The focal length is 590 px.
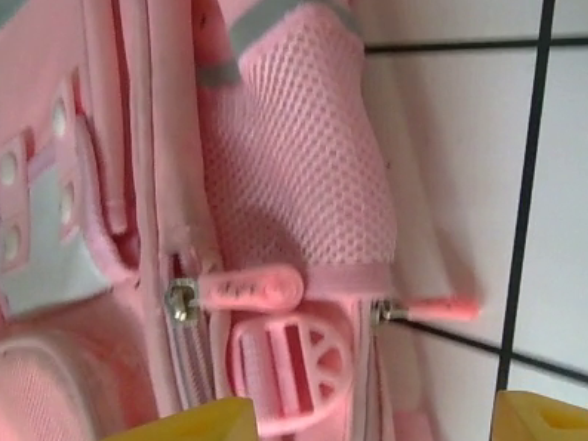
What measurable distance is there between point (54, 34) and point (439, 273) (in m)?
0.180

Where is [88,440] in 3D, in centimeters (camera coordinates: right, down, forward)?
(-6.6, 7.1, 19.7)

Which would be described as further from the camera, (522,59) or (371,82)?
(371,82)

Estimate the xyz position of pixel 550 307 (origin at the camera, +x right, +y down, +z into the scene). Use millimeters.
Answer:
(79, 27, 174)

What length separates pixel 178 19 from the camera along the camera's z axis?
19.8 cm

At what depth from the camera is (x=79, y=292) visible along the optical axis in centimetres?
22.1

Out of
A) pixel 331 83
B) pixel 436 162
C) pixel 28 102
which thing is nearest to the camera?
pixel 331 83

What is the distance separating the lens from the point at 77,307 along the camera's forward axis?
0.226 m

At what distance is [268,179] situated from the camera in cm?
18.2

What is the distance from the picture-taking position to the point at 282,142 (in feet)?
0.588

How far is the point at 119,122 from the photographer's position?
0.207 m

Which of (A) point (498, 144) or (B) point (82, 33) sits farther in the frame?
(B) point (82, 33)

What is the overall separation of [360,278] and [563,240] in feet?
0.208

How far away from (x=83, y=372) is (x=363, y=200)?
111mm

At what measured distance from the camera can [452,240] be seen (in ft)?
0.650

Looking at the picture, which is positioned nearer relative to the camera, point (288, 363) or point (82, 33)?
point (288, 363)

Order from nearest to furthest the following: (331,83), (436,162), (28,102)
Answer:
(331,83) < (436,162) < (28,102)

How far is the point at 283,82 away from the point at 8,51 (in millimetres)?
167

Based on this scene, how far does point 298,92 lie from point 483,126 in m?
0.064

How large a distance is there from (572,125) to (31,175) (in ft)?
0.697

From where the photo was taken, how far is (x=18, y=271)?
0.262 metres

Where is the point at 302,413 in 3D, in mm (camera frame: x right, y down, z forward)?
(3, 55, 167)

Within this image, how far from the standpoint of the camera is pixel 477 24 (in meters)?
0.188
